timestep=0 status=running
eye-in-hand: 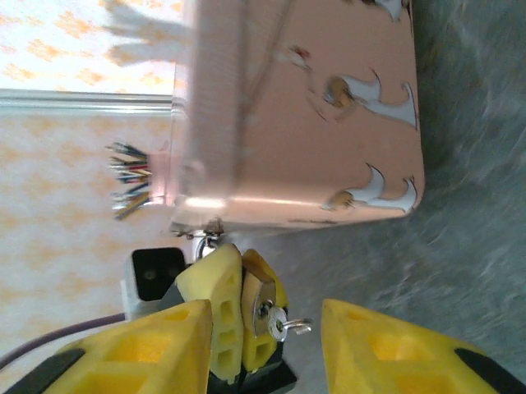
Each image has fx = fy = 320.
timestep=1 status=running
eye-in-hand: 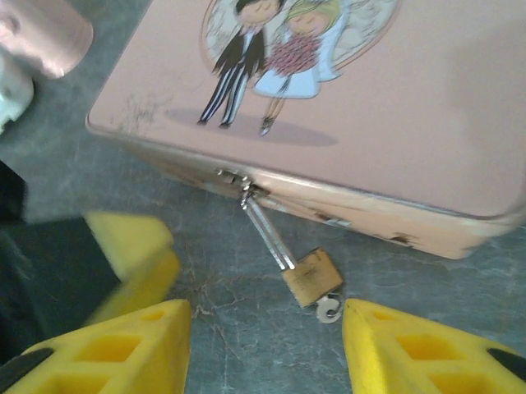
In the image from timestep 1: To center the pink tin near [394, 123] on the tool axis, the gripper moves 5.4 cm to the right and 4.0 cm up.
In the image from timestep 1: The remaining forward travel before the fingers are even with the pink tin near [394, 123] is 6.7 cm.
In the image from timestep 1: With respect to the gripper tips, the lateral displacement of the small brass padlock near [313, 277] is 2.8 cm to the right.
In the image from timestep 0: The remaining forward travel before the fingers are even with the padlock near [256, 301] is 4.7 cm.
